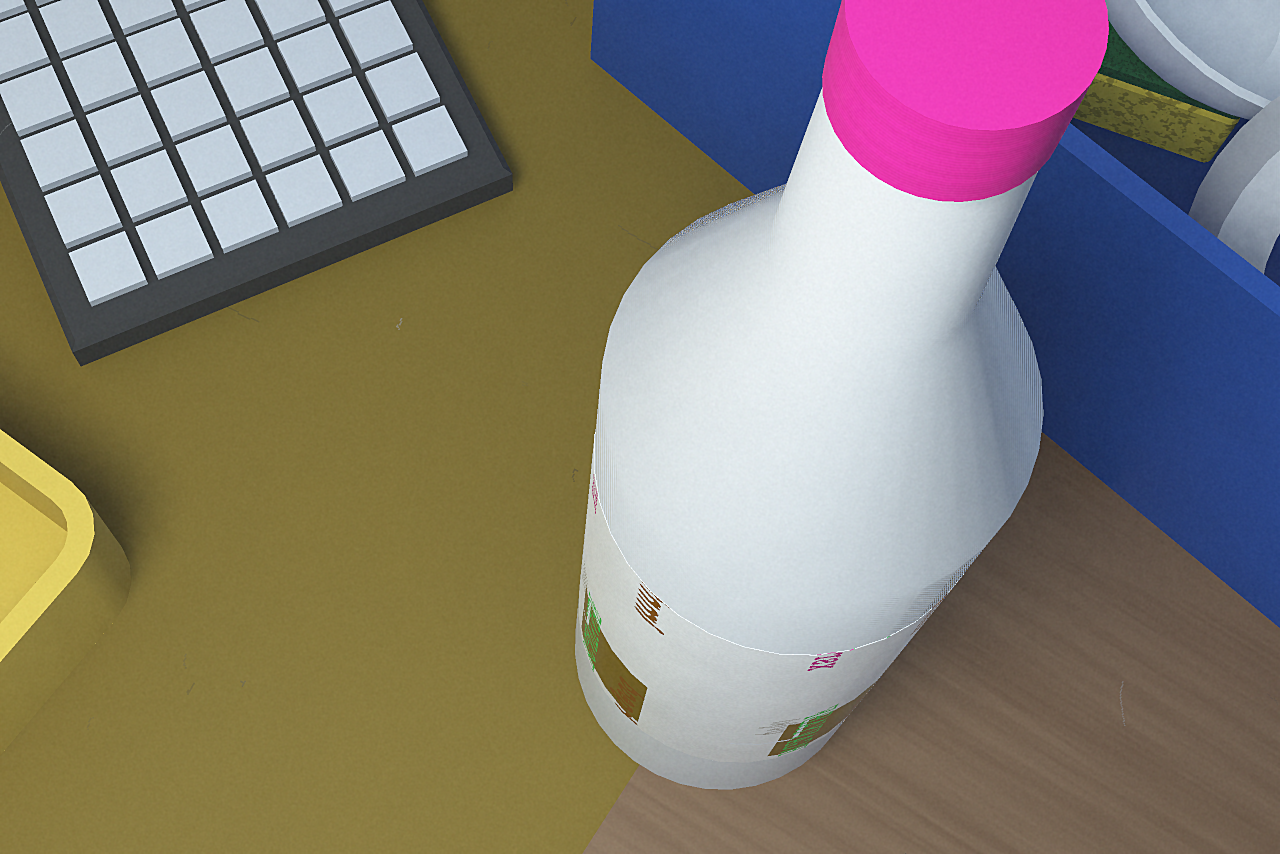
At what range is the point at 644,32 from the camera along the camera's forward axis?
0.51 m

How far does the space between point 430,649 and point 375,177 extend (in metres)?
0.13

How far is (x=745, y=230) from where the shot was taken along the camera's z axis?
0.911ft

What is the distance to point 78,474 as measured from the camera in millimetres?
496

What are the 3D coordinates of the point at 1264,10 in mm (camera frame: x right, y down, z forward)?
(177, -118, 522)

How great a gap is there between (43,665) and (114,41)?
183mm

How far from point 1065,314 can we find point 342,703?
21.0 centimetres

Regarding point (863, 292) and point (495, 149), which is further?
point (495, 149)

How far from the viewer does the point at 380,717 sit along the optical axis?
0.48 metres

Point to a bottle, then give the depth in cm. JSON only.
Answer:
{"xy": [824, 395], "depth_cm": 26.8}

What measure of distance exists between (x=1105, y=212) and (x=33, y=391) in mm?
287

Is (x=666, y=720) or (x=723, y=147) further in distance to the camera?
(x=723, y=147)

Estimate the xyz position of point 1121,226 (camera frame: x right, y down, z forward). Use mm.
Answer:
(109, -45, 416)

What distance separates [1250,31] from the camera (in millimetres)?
517

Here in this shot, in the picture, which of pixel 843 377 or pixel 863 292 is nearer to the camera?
pixel 863 292

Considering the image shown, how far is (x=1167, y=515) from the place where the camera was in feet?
1.64

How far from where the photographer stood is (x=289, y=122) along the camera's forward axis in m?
0.52

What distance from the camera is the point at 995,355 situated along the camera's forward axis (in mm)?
279
